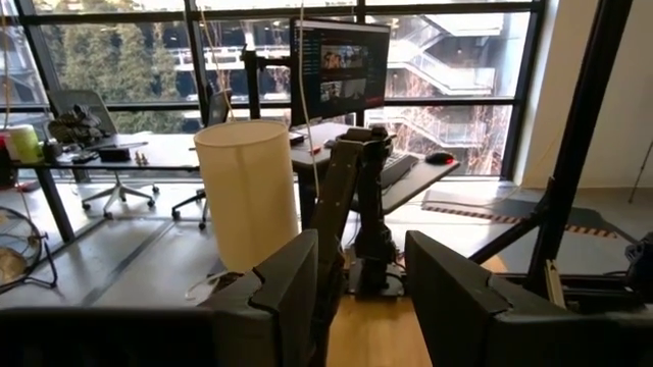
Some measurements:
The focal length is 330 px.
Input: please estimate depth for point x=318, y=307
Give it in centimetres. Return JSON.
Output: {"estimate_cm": 39.5}
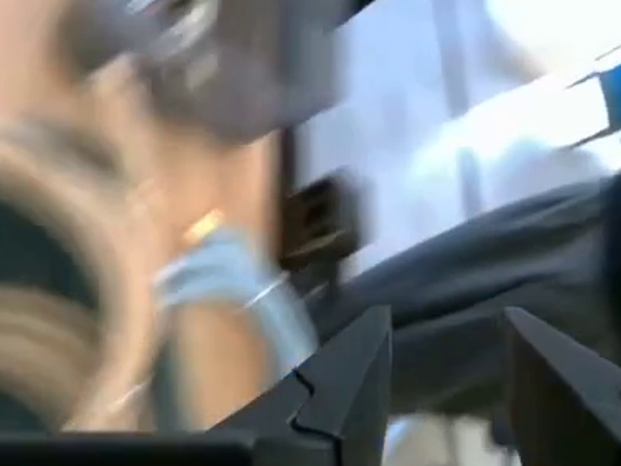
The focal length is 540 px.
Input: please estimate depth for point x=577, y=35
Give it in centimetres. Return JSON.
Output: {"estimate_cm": 295.5}
